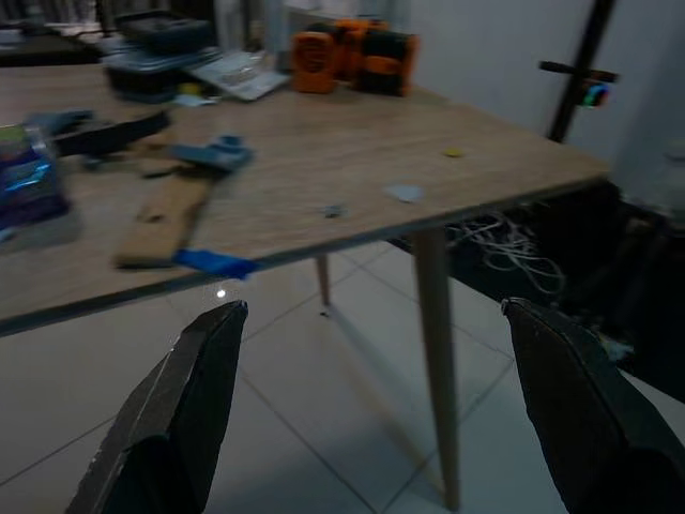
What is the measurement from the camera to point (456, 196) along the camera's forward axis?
421mm

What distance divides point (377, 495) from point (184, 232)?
797mm

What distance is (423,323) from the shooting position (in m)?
0.658

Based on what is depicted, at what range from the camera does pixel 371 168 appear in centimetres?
46.4

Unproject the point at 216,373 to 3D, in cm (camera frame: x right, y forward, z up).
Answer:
(-2.5, 8.6, -2.4)

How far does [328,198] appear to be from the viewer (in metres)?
0.402

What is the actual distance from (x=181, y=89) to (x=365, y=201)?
0.386m

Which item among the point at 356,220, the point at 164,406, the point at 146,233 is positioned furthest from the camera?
the point at 356,220

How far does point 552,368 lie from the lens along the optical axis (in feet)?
0.283

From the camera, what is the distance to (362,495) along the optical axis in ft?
2.971

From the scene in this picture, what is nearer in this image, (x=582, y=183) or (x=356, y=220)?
(x=356, y=220)

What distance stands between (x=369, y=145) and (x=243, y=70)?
27.9 centimetres

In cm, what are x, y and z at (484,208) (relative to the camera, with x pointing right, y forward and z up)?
(13.4, 41.7, 4.1)

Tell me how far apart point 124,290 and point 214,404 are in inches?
8.93

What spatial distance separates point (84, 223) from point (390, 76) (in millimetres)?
507

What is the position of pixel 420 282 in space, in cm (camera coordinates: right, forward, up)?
(10.7, 61.4, -4.2)

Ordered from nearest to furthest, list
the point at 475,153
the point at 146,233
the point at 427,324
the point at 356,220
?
the point at 146,233 < the point at 356,220 < the point at 475,153 < the point at 427,324

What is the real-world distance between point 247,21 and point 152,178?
1.459 ft

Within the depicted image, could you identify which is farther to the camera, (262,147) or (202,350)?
(262,147)

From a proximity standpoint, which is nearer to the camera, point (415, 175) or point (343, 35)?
point (415, 175)

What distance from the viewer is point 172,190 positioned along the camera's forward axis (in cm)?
37.6

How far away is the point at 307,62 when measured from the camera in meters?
0.658

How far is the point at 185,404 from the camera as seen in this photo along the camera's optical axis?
0.071 metres
